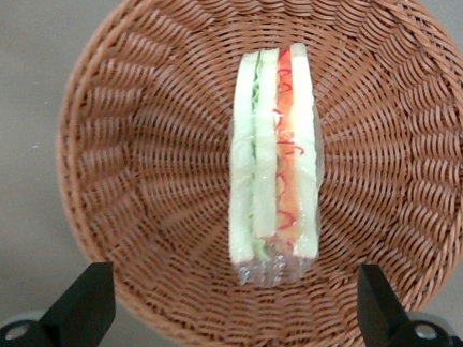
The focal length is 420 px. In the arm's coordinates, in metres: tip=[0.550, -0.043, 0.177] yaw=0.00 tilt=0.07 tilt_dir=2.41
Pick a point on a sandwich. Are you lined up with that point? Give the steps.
Sandwich: pixel (274, 169)
Spot straight below the gripper: (250, 226)
Error right in the image ≈ 0.012 m
Error up in the image ≈ 0.025 m
Image right, in the arm's axes = (cos(yaw), sin(yaw)) = (cos(0.00), sin(0.00)) = (1.000, 0.000)
Image up, in the arm's axes = (-sin(yaw), cos(yaw)) = (0.000, 1.000)
Move = error right × image right + error up × image up = 0.012 × (1.000, 0.000) + 0.025 × (0.000, 1.000) = (0.012, 0.025) m
Goal = tip + move = (0.550, -0.043) + (0.012, 0.025) = (0.562, -0.018) m
Distance to move = √(0.012² + 0.025²) = 0.028 m
Lined up (within 0.02 m)? 0.028 ≥ 0.02, so no
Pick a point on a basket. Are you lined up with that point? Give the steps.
Basket: pixel (149, 144)
Spot straight below the gripper: (250, 226)
Error right in the image ≈ -0.090 m
Error up in the image ≈ 0.027 m
Image right, in the arm's axes = (cos(yaw), sin(yaw)) = (cos(0.00), sin(0.00)) = (1.000, 0.000)
Image up, in the arm's axes = (-sin(yaw), cos(yaw)) = (0.000, 1.000)
Move = error right × image right + error up × image up = -0.090 × (1.000, 0.000) + 0.027 × (0.000, 1.000) = (-0.090, 0.027) m
Goal = tip + move = (0.550, -0.043) + (-0.090, 0.027) = (0.460, -0.016) m
Distance to move = √((-0.090)² + 0.027²) = 0.094 m
Lined up (within 0.02 m)? 0.094 ≥ 0.02, so no
